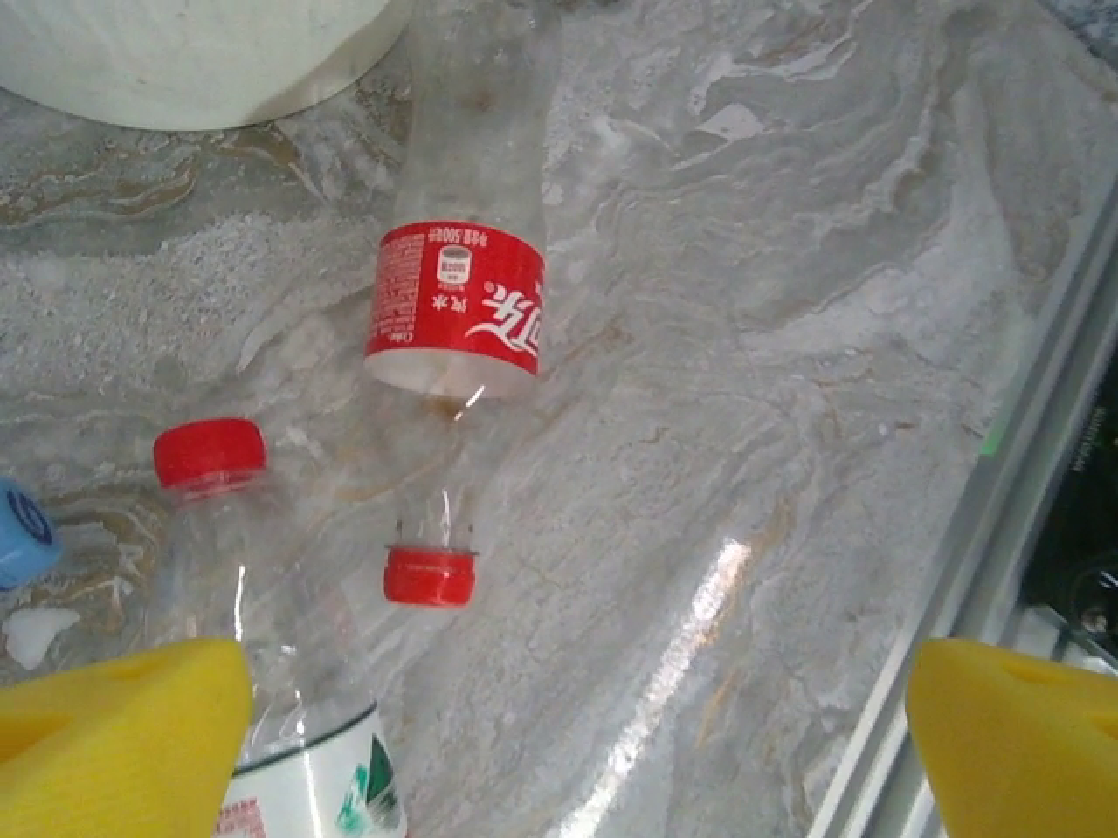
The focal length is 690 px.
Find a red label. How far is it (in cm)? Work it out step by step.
Location: (460, 283)
Opposite edges: (376, 284), (540, 303)
Size in pixels = sqrt((540 - 376)^2 + (303 - 284)^2) = 165 px
True size ≈ 5.6 cm
Distance = focal length * true size / size in pixels = 690 * 5.6 / 165 = 23.4 cm
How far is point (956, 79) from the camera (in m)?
0.395
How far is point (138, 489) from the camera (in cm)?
24.3
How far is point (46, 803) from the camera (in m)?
0.060
